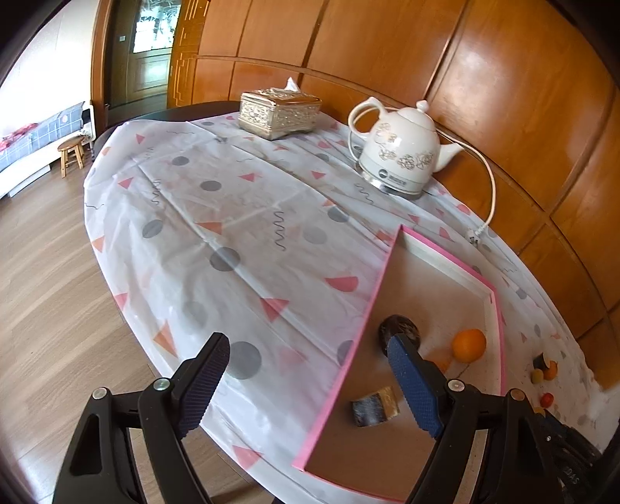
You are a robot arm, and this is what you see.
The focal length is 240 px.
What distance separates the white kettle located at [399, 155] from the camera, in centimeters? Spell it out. thirty-seven centimetres
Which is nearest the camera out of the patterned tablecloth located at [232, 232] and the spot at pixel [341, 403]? the spot at pixel [341, 403]
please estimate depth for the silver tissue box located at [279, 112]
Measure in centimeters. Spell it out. forty-two centimetres
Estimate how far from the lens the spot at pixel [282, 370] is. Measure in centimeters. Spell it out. seventeen centimetres
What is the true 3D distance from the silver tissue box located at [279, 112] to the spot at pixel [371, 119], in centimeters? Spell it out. twenty-five centimetres
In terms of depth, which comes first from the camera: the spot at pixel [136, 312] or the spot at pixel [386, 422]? the spot at pixel [386, 422]
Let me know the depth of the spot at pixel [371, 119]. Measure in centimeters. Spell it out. fifty-one centimetres
